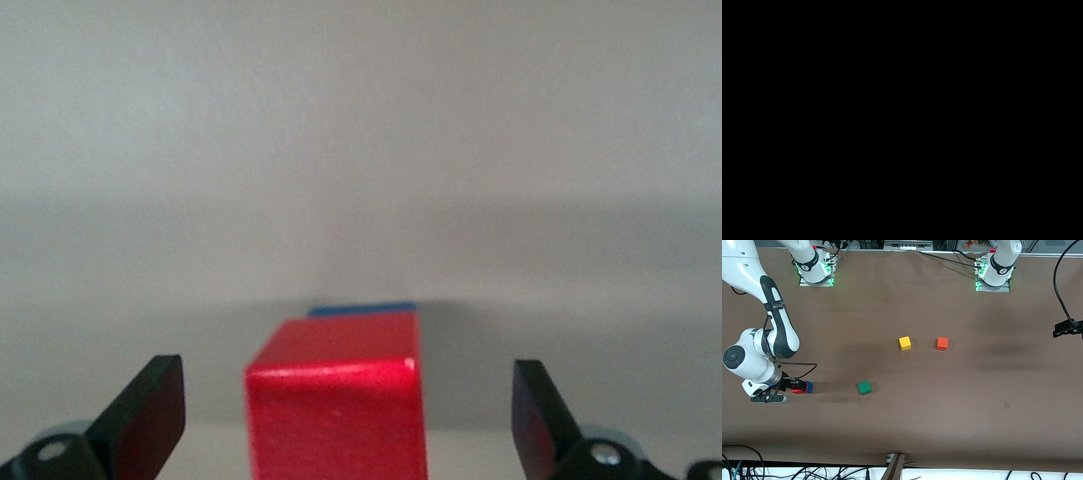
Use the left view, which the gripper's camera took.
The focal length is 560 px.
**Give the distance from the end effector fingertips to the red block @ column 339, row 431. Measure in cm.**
1.8

